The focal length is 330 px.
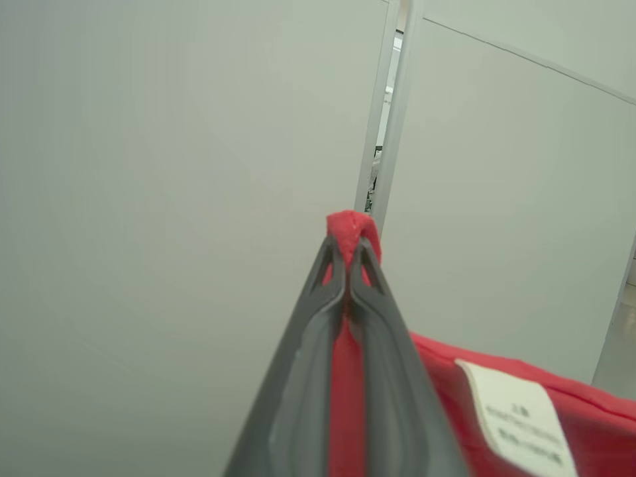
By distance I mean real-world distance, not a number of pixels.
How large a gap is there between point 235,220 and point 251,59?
32.5 cm

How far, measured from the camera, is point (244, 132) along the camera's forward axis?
66.5 cm

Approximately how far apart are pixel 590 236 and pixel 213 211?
1153 millimetres

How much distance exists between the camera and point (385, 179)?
77.5cm

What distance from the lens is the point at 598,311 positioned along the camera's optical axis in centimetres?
107.1

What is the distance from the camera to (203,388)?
741mm

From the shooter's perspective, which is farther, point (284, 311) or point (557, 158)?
point (557, 158)

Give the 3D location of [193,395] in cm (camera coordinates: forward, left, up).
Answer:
(73.7, 27.6, -34.8)

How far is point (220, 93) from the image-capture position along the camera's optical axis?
2.087ft

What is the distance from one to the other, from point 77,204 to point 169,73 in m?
0.294

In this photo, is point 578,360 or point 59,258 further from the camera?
point 578,360

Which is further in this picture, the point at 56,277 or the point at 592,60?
the point at 592,60

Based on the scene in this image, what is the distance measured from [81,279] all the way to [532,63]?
3.835ft

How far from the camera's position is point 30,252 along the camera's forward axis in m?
0.592

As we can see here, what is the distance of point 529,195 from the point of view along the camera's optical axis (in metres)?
0.897

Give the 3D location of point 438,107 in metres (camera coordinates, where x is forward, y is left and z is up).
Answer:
(0.769, -0.298, 0.322)

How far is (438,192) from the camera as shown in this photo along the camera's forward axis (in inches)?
32.32
